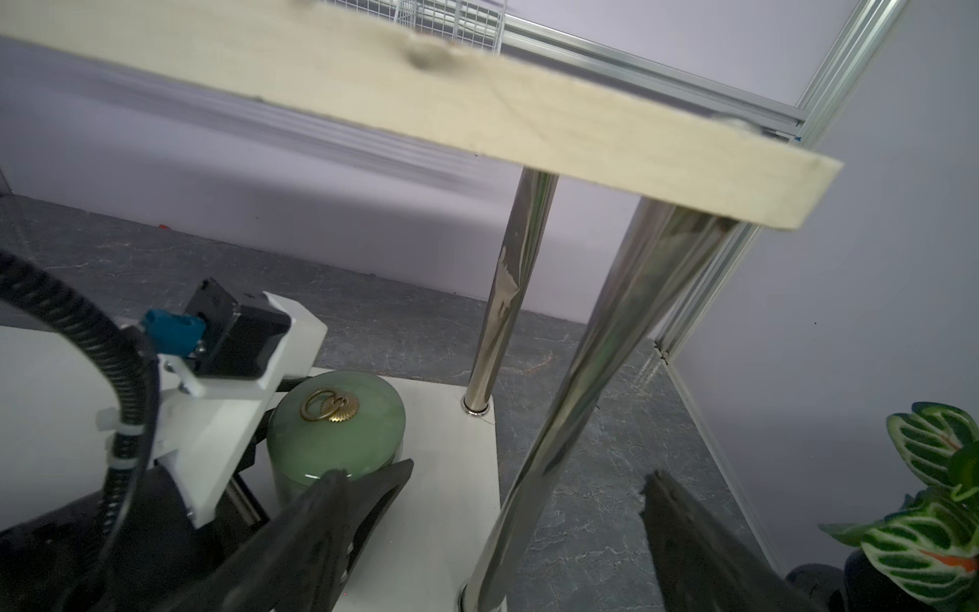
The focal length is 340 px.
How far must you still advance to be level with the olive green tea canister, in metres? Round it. 0.09 m ahead.
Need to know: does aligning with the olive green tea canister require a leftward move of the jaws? yep
